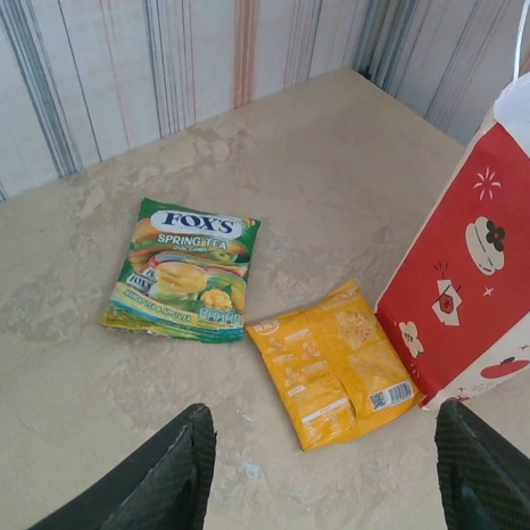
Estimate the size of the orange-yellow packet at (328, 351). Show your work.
True span ≈ 13.4 cm
Edges: (308, 307), (366, 433)
Apparent span = √((366 − 308)² + (433 − 307)²) = 139 px
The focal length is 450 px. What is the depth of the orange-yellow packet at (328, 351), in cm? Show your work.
Depth = focal length × true span / apparent span = 450 × 13.4 / 139 = 43.4 cm
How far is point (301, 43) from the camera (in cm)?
67.7
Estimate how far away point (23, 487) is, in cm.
33.8
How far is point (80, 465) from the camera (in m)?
0.35
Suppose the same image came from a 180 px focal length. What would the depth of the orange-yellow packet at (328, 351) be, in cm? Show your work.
Depth = focal length × true span / apparent span = 180 × 13.4 / 139 = 17.4 cm
